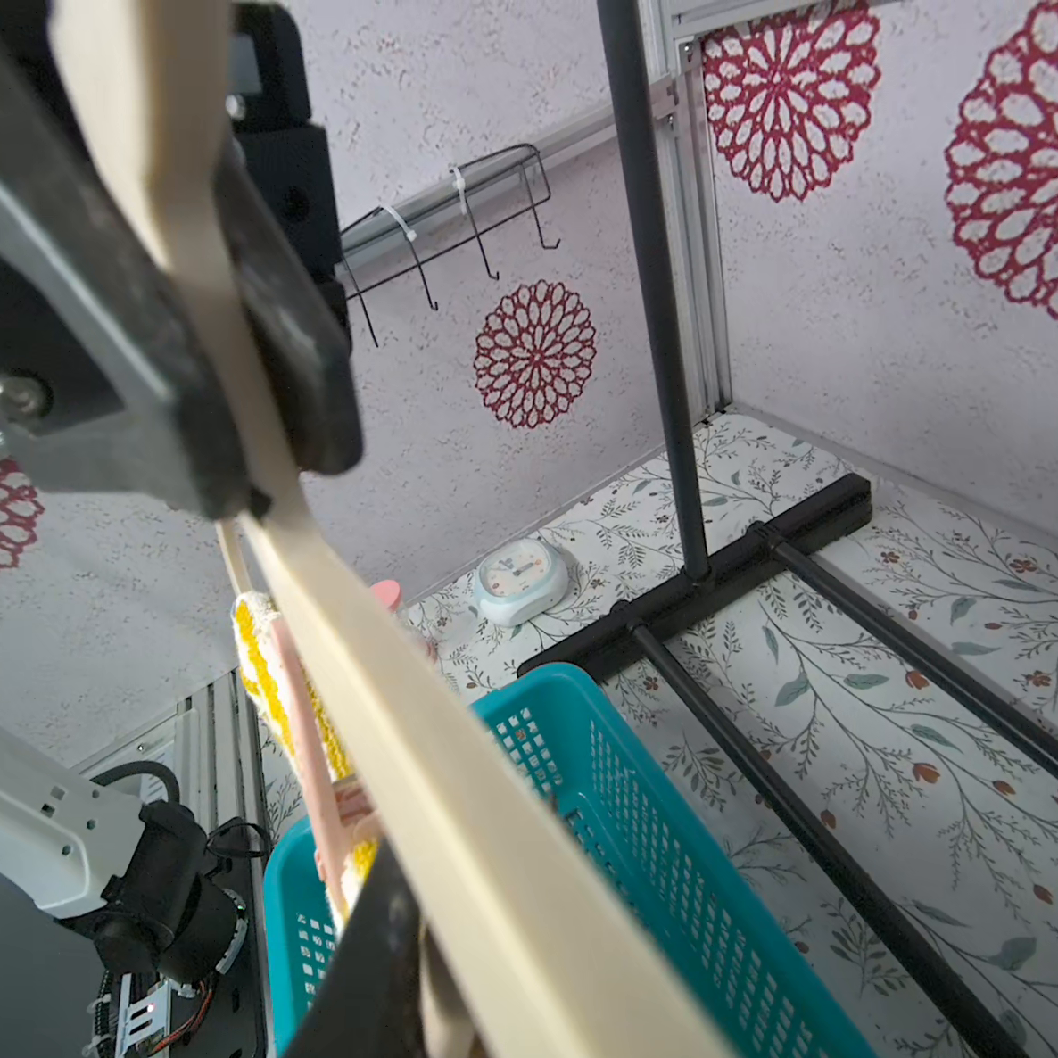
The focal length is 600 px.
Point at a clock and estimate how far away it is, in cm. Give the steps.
Location: (521, 577)
Opposite edges: (476, 605), (562, 557)
Apparent size = sqrt((562 - 476)^2 + (605 - 557)^2) = 98 px
True size: about 10.8 cm
Depth = focal length * true size / apparent size = 600 * 10.8 / 98 = 66.1 cm
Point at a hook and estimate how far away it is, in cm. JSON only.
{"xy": [467, 213], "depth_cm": 62.1}
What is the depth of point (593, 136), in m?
0.646
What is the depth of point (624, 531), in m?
0.710
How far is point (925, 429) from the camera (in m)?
0.608
